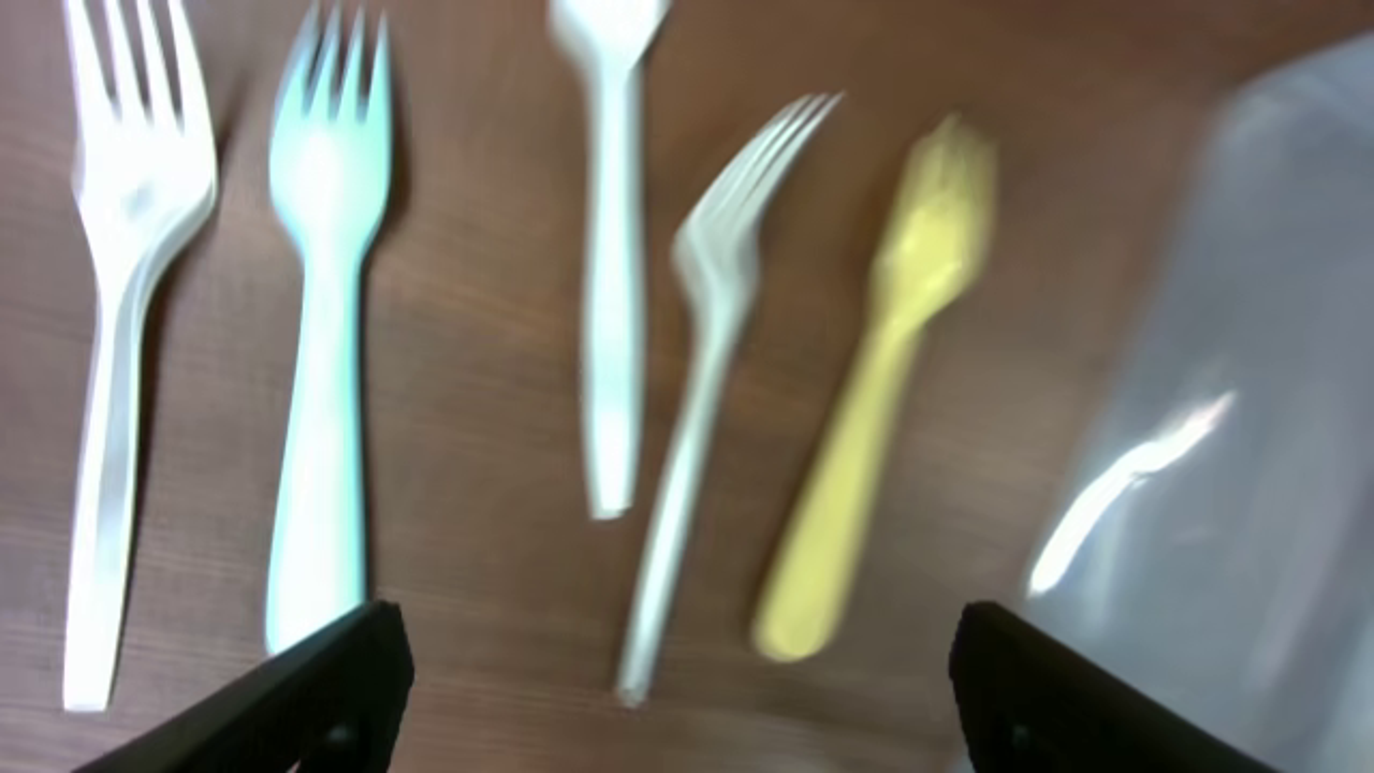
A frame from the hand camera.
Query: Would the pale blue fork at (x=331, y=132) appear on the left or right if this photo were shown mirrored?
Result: Right
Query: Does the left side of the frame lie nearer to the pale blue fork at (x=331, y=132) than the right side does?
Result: Yes
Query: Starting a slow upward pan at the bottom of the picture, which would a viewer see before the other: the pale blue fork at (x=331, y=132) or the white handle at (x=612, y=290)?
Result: The white handle
